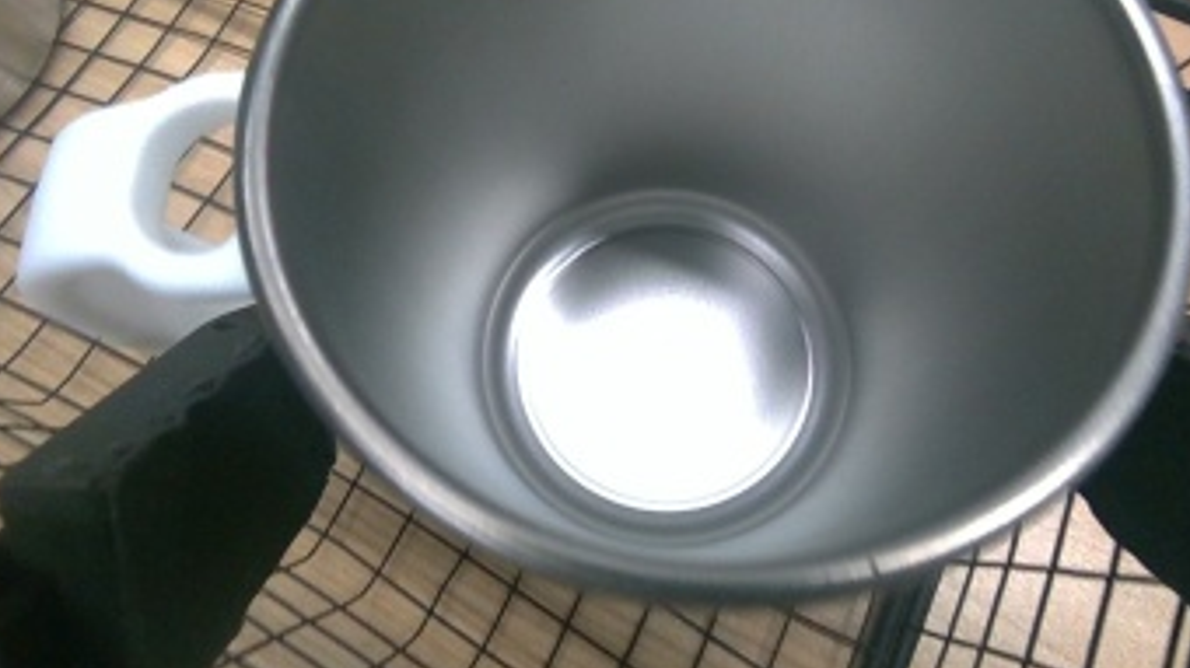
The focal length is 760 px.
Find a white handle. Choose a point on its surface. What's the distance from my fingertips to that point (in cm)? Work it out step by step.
Where the fingertips would meet: at (688, 334), depth ≈ 11.2 cm
White handle: at (120, 274), depth ≈ 7.9 cm
Forward = object depth - fingertip depth = 7.9 - 11.2 = -3.3 cm
Right of the fingertips ≈ -6.2 cm
Down from the fingertips ≈ -0.9 cm
Total distance = √(forward² + right² + down²) = √((-3.3)² + (-6.2)² + (-0.9)²) = 7.1 cm
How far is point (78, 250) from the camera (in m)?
0.079
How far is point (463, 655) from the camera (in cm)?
14.7
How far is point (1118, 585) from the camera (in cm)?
15.3
